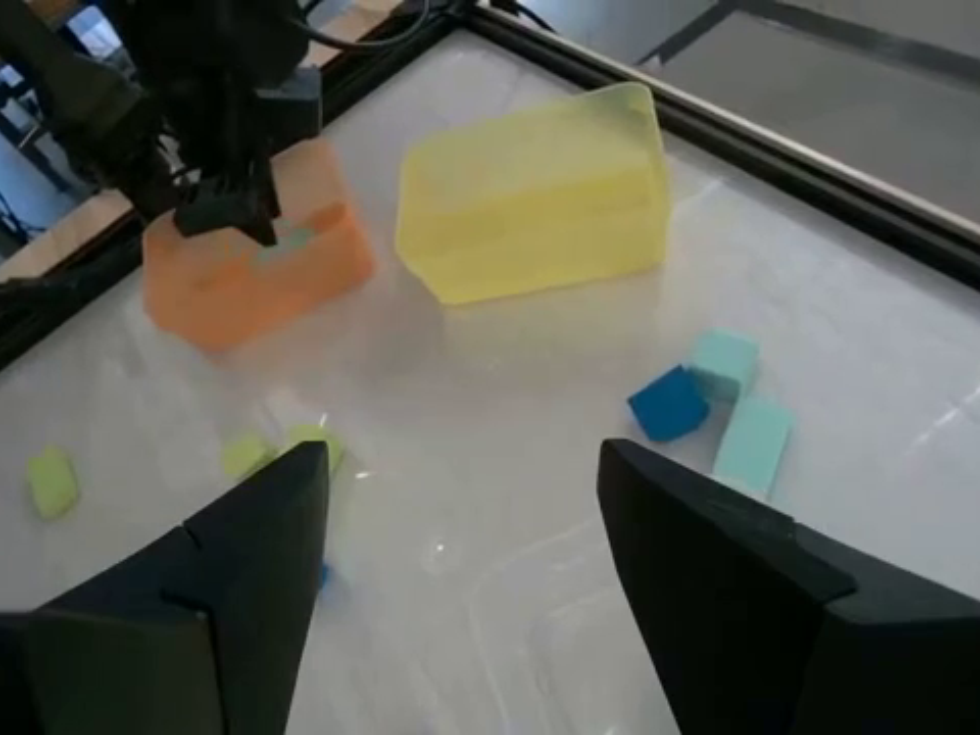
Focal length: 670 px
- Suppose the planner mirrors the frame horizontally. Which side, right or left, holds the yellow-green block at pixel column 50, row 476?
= right
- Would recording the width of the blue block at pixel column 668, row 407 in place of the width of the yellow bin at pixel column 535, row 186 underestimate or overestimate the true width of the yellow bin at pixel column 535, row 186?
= underestimate
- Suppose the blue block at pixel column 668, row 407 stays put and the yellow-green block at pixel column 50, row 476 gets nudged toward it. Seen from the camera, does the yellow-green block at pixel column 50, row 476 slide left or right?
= right
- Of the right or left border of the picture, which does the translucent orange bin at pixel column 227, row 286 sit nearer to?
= left
